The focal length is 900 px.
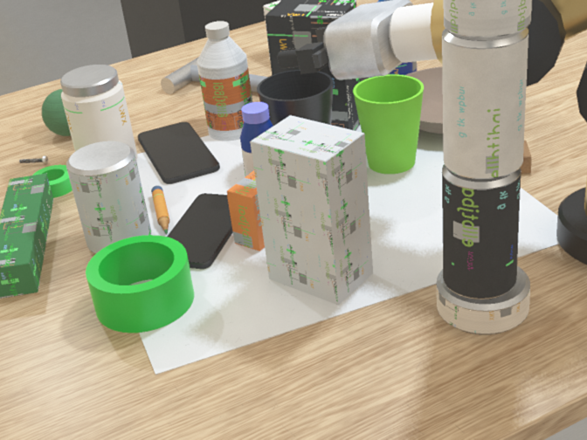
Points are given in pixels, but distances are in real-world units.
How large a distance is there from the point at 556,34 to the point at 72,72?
620mm

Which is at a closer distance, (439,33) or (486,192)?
(486,192)

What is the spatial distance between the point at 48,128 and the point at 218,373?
23.17 inches

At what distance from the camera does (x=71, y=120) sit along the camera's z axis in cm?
111.8

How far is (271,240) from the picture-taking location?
89.3 cm

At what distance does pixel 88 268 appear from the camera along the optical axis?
889 mm

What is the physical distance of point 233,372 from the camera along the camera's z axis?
2.661 feet

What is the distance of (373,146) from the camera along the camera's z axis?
1071mm

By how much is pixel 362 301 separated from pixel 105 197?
0.965 feet

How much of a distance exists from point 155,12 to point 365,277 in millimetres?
1969

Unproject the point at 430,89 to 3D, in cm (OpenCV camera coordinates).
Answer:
(18.9, -18.0, 124.4)

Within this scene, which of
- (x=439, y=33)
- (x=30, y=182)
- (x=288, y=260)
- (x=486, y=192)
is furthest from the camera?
(x=30, y=182)

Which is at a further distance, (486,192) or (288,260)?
(288,260)

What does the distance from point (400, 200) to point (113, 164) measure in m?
0.33

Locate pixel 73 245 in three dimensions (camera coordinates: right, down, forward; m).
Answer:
(-0.251, 0.029, 1.022)

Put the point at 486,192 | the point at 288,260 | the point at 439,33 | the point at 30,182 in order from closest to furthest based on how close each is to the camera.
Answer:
the point at 486,192
the point at 439,33
the point at 288,260
the point at 30,182

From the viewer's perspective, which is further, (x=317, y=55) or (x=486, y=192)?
(x=317, y=55)

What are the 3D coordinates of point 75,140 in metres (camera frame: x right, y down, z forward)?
(-0.276, -0.101, 1.133)

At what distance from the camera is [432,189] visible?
1047 mm

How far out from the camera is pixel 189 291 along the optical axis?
2.939ft

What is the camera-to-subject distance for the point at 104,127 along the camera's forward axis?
43.85 inches

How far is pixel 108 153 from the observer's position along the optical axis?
37.92 inches

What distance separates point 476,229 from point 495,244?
0.02 meters
